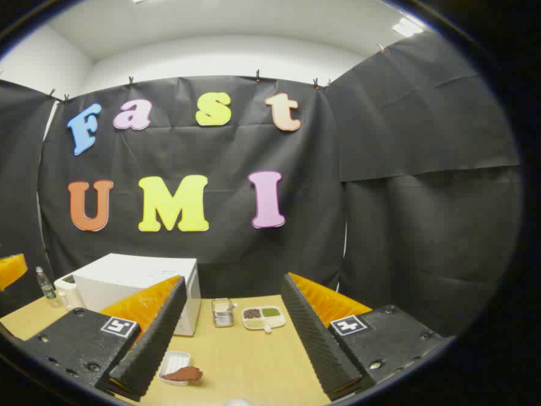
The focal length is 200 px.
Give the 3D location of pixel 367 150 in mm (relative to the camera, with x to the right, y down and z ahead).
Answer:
(493, -285, 849)

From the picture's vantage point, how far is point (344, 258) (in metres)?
1.060

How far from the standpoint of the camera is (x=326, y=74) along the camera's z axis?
112.4cm

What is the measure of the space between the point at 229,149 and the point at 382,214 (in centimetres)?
84.8

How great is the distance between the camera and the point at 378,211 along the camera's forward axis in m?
0.820

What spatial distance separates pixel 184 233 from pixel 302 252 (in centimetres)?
64.0

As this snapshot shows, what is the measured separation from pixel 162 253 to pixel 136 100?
3.348ft

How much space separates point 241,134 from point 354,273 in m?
1.073

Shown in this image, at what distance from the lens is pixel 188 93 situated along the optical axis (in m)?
0.899

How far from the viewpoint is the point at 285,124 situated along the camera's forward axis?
1.035 m

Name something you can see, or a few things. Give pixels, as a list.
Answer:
- clear small container (220, 311)
- white appliance (67, 292)

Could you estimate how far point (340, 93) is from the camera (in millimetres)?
936

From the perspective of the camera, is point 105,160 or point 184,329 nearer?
point 184,329

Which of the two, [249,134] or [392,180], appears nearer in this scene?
[392,180]

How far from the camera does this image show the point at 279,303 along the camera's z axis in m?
0.798

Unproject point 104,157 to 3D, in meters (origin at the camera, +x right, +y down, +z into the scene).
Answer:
(-0.867, -0.290, 0.727)

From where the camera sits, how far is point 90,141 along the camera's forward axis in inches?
26.33

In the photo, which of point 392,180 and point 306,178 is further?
point 306,178
